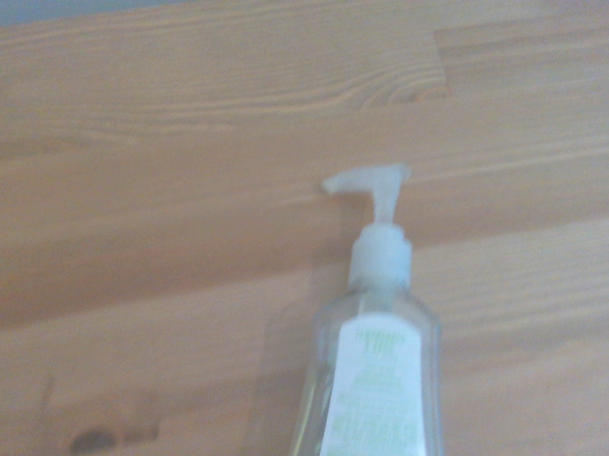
- how far away is the spot at (42, 426) from the camera in this shot
[A] 14.9cm
[B] 25.0cm
- [B] 25.0cm
- The spot at (123, 336) closer than 10cm to the lens?
[A] Yes
[B] No
- [B] No
- What depth would a depth sensor at the camera report for the spot at (465, 153)?
[A] 6.9cm
[B] 30.6cm
[C] 14.5cm
[D] 64.6cm
- [B] 30.6cm
